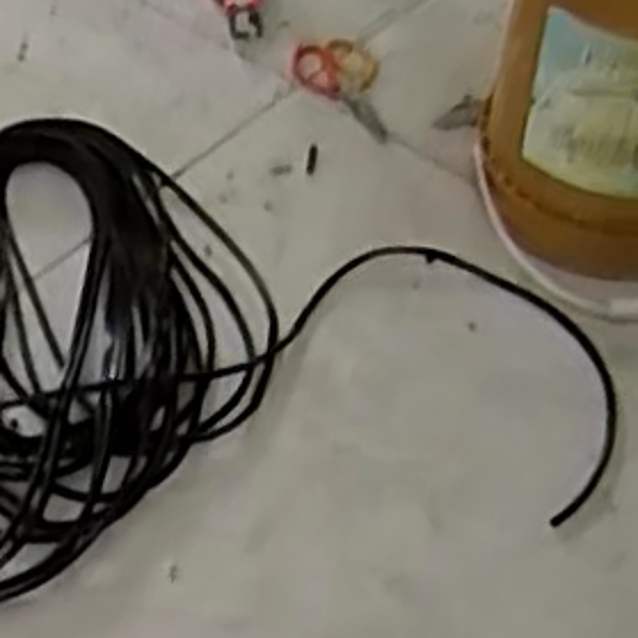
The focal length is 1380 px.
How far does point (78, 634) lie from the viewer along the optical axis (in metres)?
1.209

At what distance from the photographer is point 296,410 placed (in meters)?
1.328

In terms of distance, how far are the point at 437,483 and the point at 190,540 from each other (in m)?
0.237

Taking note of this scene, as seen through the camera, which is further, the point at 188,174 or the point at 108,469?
the point at 188,174

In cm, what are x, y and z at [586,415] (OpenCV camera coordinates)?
(25.8, 9.3, 132.0)

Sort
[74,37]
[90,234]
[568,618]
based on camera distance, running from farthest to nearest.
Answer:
[74,37] → [90,234] → [568,618]

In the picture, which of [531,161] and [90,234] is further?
[90,234]

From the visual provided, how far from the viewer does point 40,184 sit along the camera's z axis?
1.514 m

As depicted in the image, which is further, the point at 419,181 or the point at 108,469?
the point at 419,181

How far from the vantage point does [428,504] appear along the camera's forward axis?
1276 millimetres

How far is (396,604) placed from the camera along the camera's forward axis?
120.9cm

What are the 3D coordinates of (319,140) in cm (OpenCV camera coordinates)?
(0.0, -19.6, 153.5)

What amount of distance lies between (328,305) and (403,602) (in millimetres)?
338

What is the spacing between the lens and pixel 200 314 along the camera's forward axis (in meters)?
1.397

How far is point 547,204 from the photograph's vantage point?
4.604 ft

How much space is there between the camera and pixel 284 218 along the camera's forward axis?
4.947 ft

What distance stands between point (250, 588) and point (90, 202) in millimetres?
512

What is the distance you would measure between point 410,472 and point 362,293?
20.9cm

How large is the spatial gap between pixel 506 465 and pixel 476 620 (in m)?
0.157

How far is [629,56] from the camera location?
1270mm

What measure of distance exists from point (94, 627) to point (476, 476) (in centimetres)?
37.8

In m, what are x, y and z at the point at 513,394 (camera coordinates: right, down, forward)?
(0.190, 0.074, 1.335)

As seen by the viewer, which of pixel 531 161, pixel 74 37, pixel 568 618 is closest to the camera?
pixel 568 618
